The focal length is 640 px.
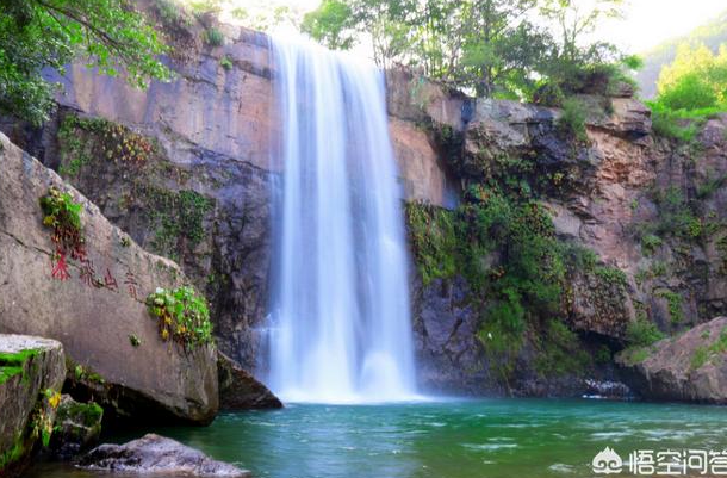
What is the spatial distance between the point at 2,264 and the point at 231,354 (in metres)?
9.06

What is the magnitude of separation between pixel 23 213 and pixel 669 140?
20170mm

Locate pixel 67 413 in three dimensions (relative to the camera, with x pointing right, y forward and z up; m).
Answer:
(-2.72, 5.89, -1.60)

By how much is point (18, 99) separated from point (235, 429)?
613 centimetres

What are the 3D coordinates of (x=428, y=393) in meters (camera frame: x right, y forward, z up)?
(1.67, 16.45, -3.98)

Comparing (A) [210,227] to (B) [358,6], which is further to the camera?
(B) [358,6]

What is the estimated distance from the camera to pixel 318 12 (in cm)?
2740

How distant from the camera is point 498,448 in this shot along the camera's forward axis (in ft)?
22.5

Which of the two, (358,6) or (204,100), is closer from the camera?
(204,100)

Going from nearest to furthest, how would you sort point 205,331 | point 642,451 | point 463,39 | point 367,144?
point 642,451 → point 205,331 → point 367,144 → point 463,39

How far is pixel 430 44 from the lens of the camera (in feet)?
81.2

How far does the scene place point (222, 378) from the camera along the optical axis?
9.68 m

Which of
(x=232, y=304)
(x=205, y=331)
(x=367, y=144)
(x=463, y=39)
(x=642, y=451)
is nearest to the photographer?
(x=642, y=451)

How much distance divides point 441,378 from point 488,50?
1072 cm

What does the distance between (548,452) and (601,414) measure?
5599 mm

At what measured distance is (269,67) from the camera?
1732cm

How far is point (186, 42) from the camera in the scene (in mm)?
15970

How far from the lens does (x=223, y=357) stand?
9.51 meters

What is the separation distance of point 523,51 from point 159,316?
1777 cm

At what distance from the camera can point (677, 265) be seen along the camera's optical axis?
771 inches

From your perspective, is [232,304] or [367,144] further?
[367,144]

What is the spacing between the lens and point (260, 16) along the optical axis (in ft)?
96.9

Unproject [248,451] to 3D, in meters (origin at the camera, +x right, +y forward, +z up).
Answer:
(-1.16, 6.49, -2.15)
